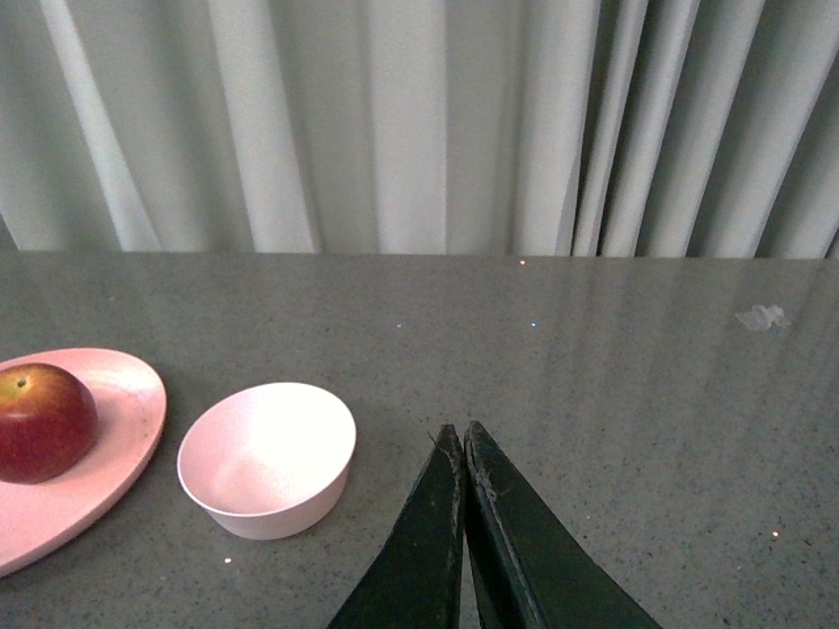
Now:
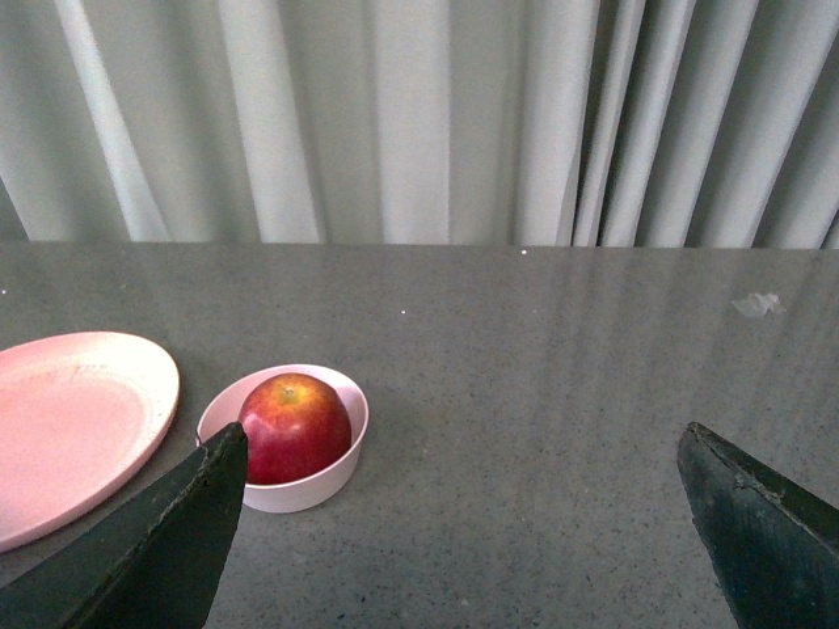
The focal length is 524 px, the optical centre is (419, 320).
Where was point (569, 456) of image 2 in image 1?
[570, 480]
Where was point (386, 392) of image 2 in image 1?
[380, 411]
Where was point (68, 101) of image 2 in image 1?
[57, 109]
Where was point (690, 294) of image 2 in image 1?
[692, 306]
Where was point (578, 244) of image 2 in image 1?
[578, 254]
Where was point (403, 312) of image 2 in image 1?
[398, 326]
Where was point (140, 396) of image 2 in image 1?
[126, 415]
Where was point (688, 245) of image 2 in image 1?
[690, 255]
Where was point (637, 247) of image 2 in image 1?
[638, 257]
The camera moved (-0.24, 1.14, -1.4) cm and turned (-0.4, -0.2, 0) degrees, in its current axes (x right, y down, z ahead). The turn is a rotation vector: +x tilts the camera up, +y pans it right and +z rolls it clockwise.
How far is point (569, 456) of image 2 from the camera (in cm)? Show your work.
Match in image 1: (570, 480)
Lens distortion: small
Corrected for the turn = (570, 480) rotated by (0.4, 0.2, 0) degrees = (572, 476)
Disparity in y = 476 - 456 = 20 px
Pixels from centre = 476 - 320 = 156 px
Depth = (focal length · move down - pixels from centre · move ahead) / disparity = (524 · 1.14 - 156 · (-1.4)) / 20 = (597.36 - (-218.4)) / 20 = 815.76 / 20 = 40.8 cm
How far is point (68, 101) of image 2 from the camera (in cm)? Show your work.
Match in image 1: (57, 109)
Lens distortion: small
Corrected for the turn = (57, 109) rotated by (0.4, 0.2, 0) degrees = (59, 105)
Disparity in x = 59 - 68 = -9 px, too small to triangulate
Depth by eye ≈ 64.4 cm
